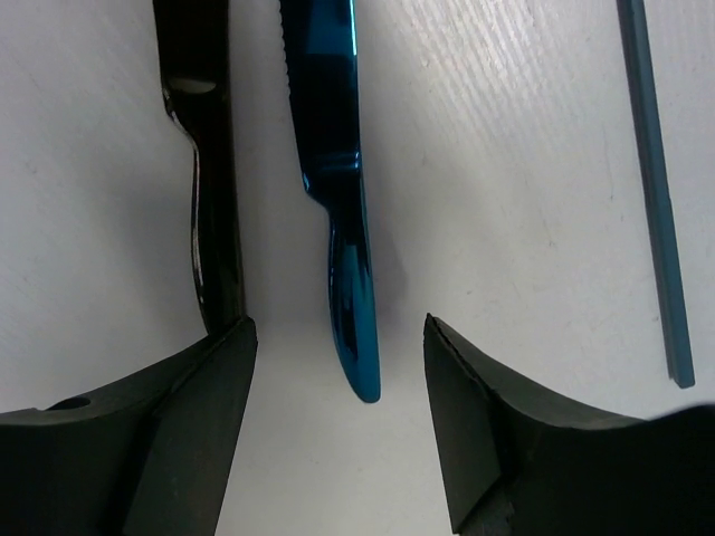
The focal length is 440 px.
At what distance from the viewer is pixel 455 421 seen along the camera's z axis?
0.331 ft

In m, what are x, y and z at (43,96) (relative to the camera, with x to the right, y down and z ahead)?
(-0.092, -0.052, 0.126)

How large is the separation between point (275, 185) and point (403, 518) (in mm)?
226

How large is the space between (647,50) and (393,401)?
0.163 m

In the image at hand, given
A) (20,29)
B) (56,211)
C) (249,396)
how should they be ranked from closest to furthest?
(20,29) < (56,211) < (249,396)

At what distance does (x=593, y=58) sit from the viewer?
0.125 m

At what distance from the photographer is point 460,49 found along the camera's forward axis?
0.123m

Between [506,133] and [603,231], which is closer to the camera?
[506,133]

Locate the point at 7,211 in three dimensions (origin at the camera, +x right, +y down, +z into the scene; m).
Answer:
(-0.118, -0.021, 0.146)

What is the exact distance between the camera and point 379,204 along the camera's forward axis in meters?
0.149

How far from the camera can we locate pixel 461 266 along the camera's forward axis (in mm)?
164

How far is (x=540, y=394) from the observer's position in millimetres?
82

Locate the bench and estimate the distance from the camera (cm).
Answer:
[503,222], 15.4 cm

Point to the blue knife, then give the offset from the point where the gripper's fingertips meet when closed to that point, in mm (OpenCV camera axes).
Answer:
(337, 168), offset (0, -50, -12)

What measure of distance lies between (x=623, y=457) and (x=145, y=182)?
14.6 centimetres

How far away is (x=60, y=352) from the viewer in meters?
0.182

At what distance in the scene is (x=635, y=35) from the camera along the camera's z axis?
0.400 ft

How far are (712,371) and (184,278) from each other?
9.35 inches

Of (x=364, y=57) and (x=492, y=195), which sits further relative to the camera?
(x=492, y=195)
